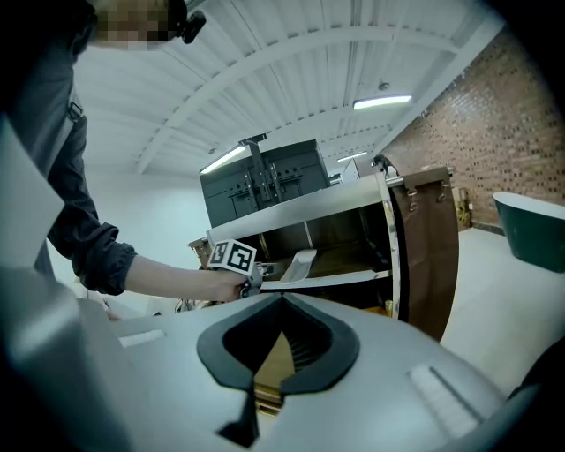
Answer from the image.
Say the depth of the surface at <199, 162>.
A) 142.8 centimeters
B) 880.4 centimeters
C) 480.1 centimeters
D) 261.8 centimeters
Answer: D
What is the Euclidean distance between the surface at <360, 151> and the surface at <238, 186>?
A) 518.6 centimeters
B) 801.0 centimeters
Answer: A
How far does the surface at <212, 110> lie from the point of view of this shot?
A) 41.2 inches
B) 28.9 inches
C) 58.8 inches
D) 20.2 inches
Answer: C
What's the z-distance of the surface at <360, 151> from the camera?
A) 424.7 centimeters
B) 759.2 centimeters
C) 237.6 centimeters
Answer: A
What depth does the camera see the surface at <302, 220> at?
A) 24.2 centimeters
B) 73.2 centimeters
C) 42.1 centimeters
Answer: C
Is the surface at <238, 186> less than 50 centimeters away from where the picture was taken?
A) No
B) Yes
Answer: A
